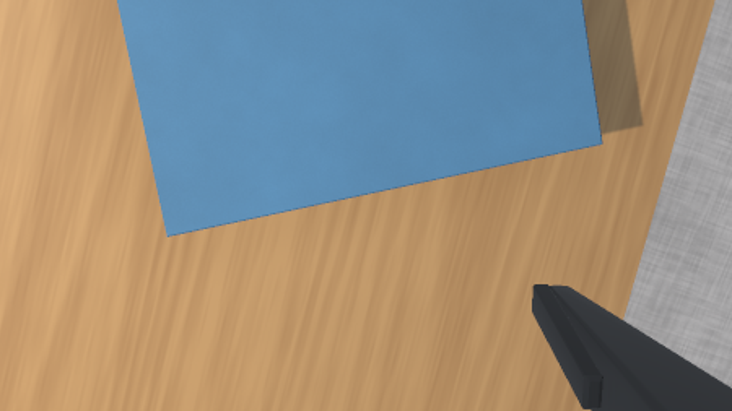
<question>Please tell me the depth of point <39, 382> as seen from the camera. Round it.</question>
<answer>45 cm</answer>
<question>Lateral offset direction of point <39, 382> relative to the TCP: left or right?</question>
<answer>Left</answer>
<question>In the gripper frame, how far must I translate up or down so I'm aligned with point <39, 382>? Round it.</question>
<answer>18 cm down</answer>
